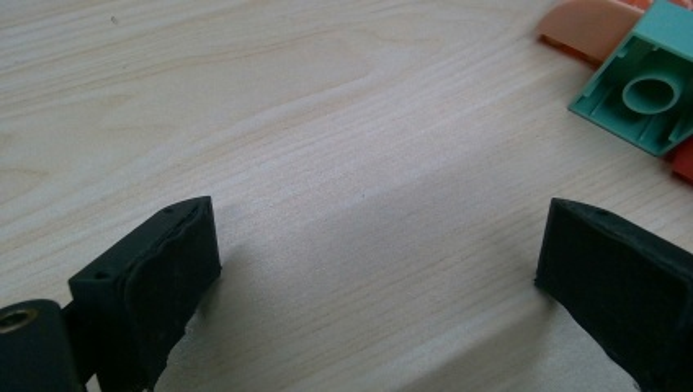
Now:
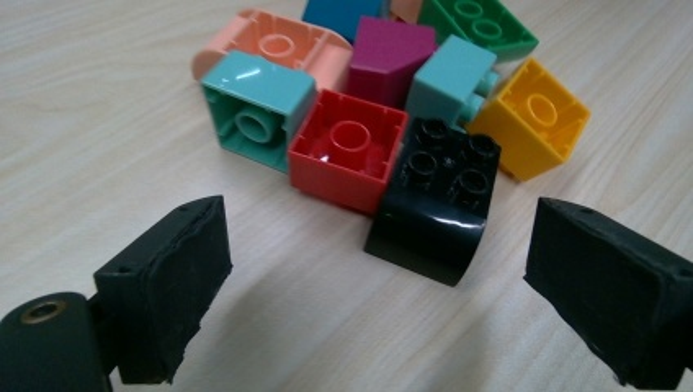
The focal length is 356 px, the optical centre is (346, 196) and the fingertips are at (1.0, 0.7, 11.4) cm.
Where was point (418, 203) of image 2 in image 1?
out of view
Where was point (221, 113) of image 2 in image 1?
[609, 72]
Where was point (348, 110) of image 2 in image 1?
out of view
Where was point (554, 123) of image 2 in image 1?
out of view
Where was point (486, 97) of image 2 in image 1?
out of view
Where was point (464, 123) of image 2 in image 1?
out of view
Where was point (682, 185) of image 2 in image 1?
out of view
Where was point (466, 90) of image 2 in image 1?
out of view
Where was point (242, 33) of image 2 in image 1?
out of view
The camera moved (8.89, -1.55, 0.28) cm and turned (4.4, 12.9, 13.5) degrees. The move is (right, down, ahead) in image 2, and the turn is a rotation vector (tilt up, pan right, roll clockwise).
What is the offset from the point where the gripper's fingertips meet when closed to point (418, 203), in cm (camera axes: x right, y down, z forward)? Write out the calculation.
Match in image 1: out of view, so can't triangulate
Estimated depth: about 10.7 cm
Right of the camera = (x - centre x) * depth / focal length = (418 - 346) * 10.7 / 356 = 2.2 cm
Down from the camera = (y - centre y) * depth / focal length = (203 - 196) * 10.7 / 356 = 0.2 cm
Offset = (right, down, depth) - fingertips = (2.2, 0.2, 10.7) - (1.0, 0.7, 11.4) = (1.2, -0.5, -0.7) cm
Between the fingers? yes
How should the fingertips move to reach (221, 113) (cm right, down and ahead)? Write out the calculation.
Match in image 1: (609, 72)
Lens distortion: small
With the camera's turn undone = (609, 72) rotated by (-4.4, -12.9, -13.5) degrees = (470, 73)
Parallax in x = 470 - 221 = 249 px
Pixels from centre = 470 - 346 = 124 px
Depth = (focal length * move right - pixels from centre * move ahead) / parallax = (356 * 8.89 - 124 * 0.28) / 249 = (3164.84 - 34.72) / 249 = 3130.12 / 249 = 12.6 cm
Right of the camera = (x - centre x) * depth / focal length = (221 - 346) * 12.6 / 356 = -4.4 cm
Down from the camera = (y - centre y) * depth / focal length = (113 - 196) * 12.6 / 356 = -2.9 cm
Offset = (right, down, depth) - fingertips = (-4.4, -2.9, 12.6) - (1.0, 0.7, 11.4) = (-5.4, -3.6, 1.2) cm
Between the fingers? no
